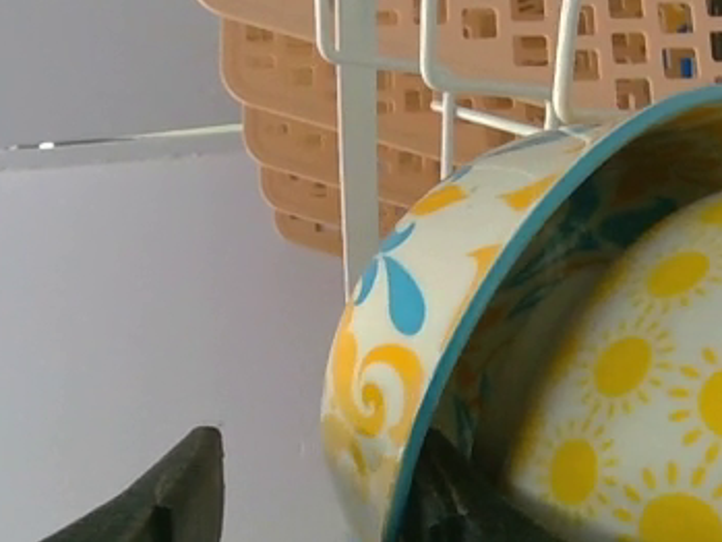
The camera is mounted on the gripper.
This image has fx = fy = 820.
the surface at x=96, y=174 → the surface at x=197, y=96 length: 13.0 cm
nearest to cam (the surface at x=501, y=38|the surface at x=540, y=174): the surface at x=540, y=174
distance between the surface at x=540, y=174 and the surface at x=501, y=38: 25.3 cm
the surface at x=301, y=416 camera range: 63.0 cm
